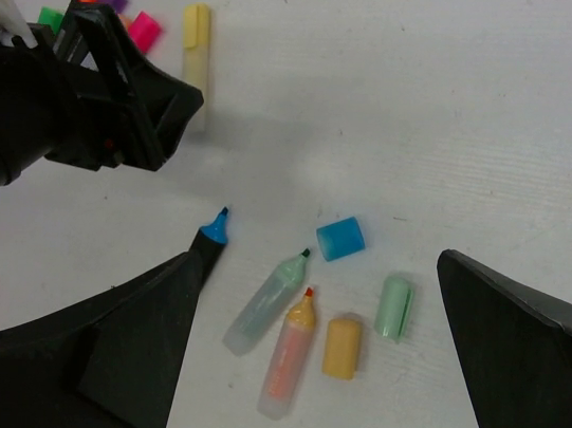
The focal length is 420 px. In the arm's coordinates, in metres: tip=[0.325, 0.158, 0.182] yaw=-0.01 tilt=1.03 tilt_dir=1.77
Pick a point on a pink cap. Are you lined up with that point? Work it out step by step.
Pink cap: at (146, 30)
Where the gripper would land, going straight down: (396, 244)
Error right in the image ≈ -0.226 m
Error up in the image ≈ 0.199 m
Image right, in the arm's axes = (cos(yaw), sin(yaw)) = (cos(-0.01), sin(-0.01)) = (1.000, -0.010)
Image up, in the arm's axes = (-sin(yaw), cos(yaw)) = (0.010, 1.000)
Move = error right × image right + error up × image up = -0.226 × (1.000, -0.010) + 0.199 × (0.010, 1.000) = (-0.224, 0.201) m
Target = tip + move = (0.325, 0.158) + (-0.224, 0.201) = (0.101, 0.359) m
Distance to move = √((-0.224)² + 0.201²) = 0.301 m
Lined up (within 0.02 m)? 0.301 ≥ 0.02, so no
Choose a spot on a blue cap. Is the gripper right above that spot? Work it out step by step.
Blue cap: at (340, 238)
Where the gripper would land, going straight down: (396, 244)
Error right in the image ≈ -0.039 m
Error up in the image ≈ 0.005 m
Image right, in the arm's axes = (cos(yaw), sin(yaw)) = (cos(-0.01), sin(-0.01)) = (1.000, -0.010)
Image up, in the arm's axes = (-sin(yaw), cos(yaw)) = (0.010, 1.000)
Move = error right × image right + error up × image up = -0.039 × (1.000, -0.010) + 0.005 × (0.010, 1.000) = (-0.039, 0.005) m
Target = tip + move = (0.325, 0.158) + (-0.039, 0.005) = (0.286, 0.163) m
Distance to move = √((-0.039)² + 0.005²) = 0.039 m
Lined up (within 0.02 m)? 0.039 ≥ 0.02, so no
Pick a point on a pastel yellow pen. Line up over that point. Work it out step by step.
Pastel yellow pen: at (198, 14)
Where the gripper would land, going straight down: (396, 244)
Error right in the image ≈ -0.168 m
Error up in the image ≈ 0.202 m
Image right, in the arm's axes = (cos(yaw), sin(yaw)) = (cos(-0.01), sin(-0.01)) = (1.000, -0.010)
Image up, in the arm's axes = (-sin(yaw), cos(yaw)) = (0.010, 1.000)
Move = error right × image right + error up × image up = -0.168 × (1.000, -0.010) + 0.202 × (0.010, 1.000) = (-0.166, 0.204) m
Target = tip + move = (0.325, 0.158) + (-0.166, 0.204) = (0.159, 0.362) m
Distance to move = √((-0.166)² + 0.204²) = 0.263 m
Lined up before the move (within 0.02 m)? 0.263 ≥ 0.02, so no
